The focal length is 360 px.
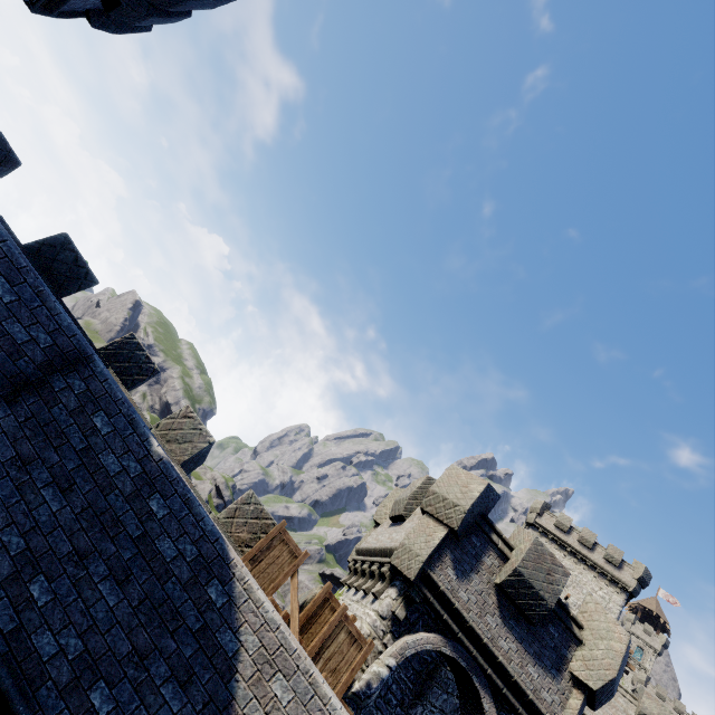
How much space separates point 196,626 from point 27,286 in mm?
5390

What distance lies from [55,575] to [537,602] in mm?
10837

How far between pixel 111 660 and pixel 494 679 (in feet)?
29.9

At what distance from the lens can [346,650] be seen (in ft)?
27.1

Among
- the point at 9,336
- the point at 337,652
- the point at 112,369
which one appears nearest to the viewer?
the point at 9,336

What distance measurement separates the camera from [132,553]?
4.91m

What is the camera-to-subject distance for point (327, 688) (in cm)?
482

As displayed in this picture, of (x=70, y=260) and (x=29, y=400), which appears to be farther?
(x=70, y=260)

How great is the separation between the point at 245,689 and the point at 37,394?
514 cm

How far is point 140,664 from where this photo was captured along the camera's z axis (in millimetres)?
4434

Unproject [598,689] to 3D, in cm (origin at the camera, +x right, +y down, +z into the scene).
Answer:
(610, 842, 905)

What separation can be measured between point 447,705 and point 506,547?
16.7 ft

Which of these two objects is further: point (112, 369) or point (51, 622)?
point (112, 369)

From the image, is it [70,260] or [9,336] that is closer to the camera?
[9,336]

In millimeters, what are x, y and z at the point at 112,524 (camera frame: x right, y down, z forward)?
(-3427, 2334, 4996)

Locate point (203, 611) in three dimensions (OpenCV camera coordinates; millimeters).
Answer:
(-2073, 3430, 4824)

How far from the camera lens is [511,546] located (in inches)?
420

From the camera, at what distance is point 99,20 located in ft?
35.1

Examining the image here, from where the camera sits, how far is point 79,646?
14.3 feet

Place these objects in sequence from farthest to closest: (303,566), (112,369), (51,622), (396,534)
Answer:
1. (303,566)
2. (396,534)
3. (112,369)
4. (51,622)

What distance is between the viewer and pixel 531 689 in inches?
357

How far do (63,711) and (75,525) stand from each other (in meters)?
1.98

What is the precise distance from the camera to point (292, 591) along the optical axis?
8.36 metres
